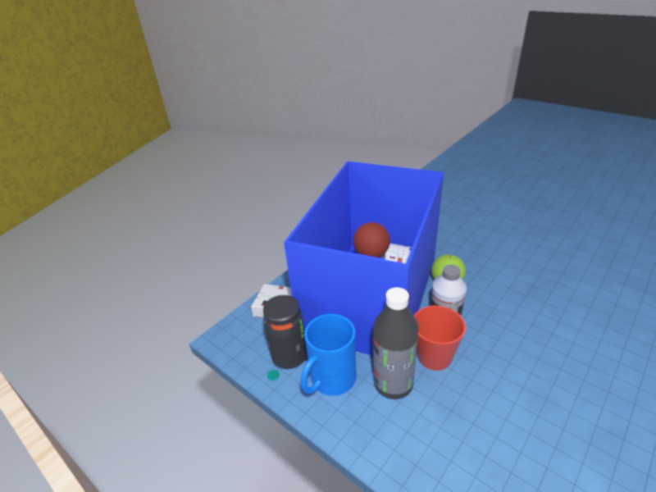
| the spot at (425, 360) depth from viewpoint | 71.9 cm |
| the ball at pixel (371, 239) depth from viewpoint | 73.2 cm |
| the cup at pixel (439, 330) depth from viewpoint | 75.6 cm |
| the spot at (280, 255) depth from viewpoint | 246.5 cm |
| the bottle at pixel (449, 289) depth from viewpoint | 74.7 cm |
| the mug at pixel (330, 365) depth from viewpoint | 65.6 cm |
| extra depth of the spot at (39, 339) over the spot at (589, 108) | 43.1 cm |
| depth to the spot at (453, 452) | 61.7 cm |
